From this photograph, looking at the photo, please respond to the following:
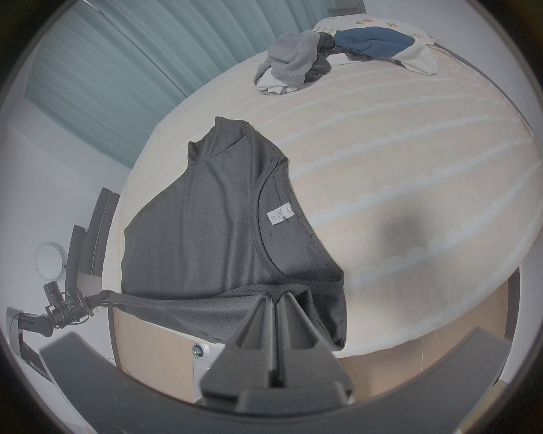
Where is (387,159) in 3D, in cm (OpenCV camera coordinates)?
(15.3, -7.7, 15.5)

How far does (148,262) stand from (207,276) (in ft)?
0.73

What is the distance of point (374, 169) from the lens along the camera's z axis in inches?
6.27

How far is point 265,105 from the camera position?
0.30m

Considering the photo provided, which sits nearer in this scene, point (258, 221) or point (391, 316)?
point (391, 316)

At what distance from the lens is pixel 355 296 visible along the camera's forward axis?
0.12 metres

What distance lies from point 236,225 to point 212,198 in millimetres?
86

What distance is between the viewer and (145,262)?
0.951 ft

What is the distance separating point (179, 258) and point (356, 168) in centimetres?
32.1

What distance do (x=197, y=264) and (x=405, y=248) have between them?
280 millimetres

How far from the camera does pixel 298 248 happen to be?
0.17 m

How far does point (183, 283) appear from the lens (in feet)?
0.68

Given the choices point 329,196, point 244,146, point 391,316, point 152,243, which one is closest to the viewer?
point 391,316

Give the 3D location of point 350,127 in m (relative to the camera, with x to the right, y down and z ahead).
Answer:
(0.125, -0.142, 0.193)

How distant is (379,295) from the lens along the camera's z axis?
0.378 ft

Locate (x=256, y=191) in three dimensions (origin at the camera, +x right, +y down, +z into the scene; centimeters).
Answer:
(-2.2, -3.9, 21.5)

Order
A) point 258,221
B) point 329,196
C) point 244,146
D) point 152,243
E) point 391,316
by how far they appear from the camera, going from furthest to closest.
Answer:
point 152,243 > point 244,146 > point 258,221 > point 329,196 > point 391,316

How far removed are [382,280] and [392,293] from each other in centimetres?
1.7

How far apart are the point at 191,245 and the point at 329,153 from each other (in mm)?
269

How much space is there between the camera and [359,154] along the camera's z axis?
6.85 inches

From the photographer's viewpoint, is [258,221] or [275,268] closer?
[275,268]

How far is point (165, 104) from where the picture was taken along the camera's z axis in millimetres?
1082

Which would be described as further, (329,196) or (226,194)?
(226,194)
